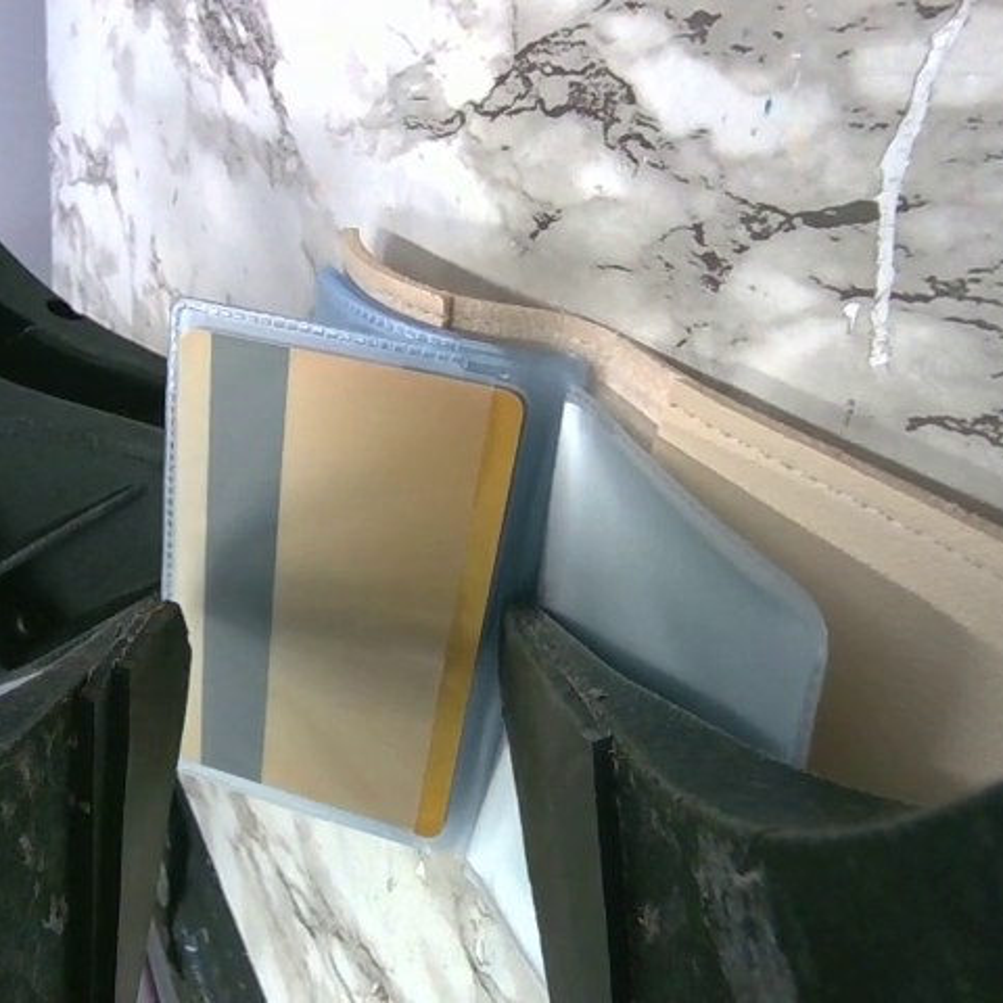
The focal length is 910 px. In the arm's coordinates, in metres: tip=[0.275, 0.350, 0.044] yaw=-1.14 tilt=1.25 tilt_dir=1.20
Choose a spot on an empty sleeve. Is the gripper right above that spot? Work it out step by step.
Empty sleeve: at (682, 586)
Going straight down, the gripper lands at: (338, 621)
Offset right in the image ≈ 0.050 m
Offset up in the image ≈ 0.012 m
Image right, in the arm's axes = (cos(yaw), sin(yaw)) = (cos(-1.14), sin(-1.14)) = (0.418, -0.909)
Image up, in the arm's axes = (-sin(yaw), cos(yaw)) = (0.909, 0.418)
Move = offset right · image right + offset up · image up = 0.050 · (0.418, -0.909) + 0.012 · (0.909, 0.418) = (0.032, -0.040) m
New position = tip + move = (0.275, 0.350) + (0.032, -0.040) = (0.307, 0.310) m
Distance to move = √(0.032² + (-0.040)²) = 0.051 m
Lined up (within 0.02 m)? 0.051 ≥ 0.02, so no
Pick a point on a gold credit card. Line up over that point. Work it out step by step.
Gold credit card: at (360, 565)
Going straight down, the gripper lands at: (338, 621)
Offset right in the image ≈ 0.008 m
Offset up in the image ≈ 0.011 m
Image right, in the arm's axes = (cos(yaw), sin(yaw)) = (cos(-1.14), sin(-1.14)) = (0.418, -0.909)
Image up, in the arm's axes = (-sin(yaw), cos(yaw)) = (0.909, 0.418)
Move = offset right · image right + offset up · image up = 0.008 · (0.418, -0.909) + 0.011 · (0.909, 0.418) = (0.013, -0.003) m
New position = tip + move = (0.275, 0.350) + (0.013, -0.003) = (0.288, 0.347) m
Distance to move = √(0.013² + (-0.003)²) = 0.013 m
Lined up before moving (within 0.02 m)? 0.013 < 0.02, so yes
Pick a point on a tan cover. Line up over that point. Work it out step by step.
Tan cover: at (943, 648)
Going straight down, the gripper lands at: (338, 621)
Offset right in the image ≈ 0.080 m
Offset up in the image ≈ 0.012 m, after correcting for the viewing angle (in raw pixels, the point is below the landing spot)
Image right, in the arm's axes = (cos(yaw), sin(yaw)) = (cos(-1.14), sin(-1.14)) = (0.418, -0.909)
Image up, in the arm's axes = (-sin(yaw), cos(yaw)) = (0.909, 0.418)
Move = offset right · image right + offset up · image up = 0.080 · (0.418, -0.909) + 0.012 · (0.909, 0.418) = (0.044, -0.068) m
New position = tip + move = (0.275, 0.350) + (0.044, -0.068) = (0.319, 0.282) m
Distance to move = √(0.044² + (-0.068)²) = 0.081 m
Lined up before moving (within 0.02 m)? 0.081 ≥ 0.02, so no
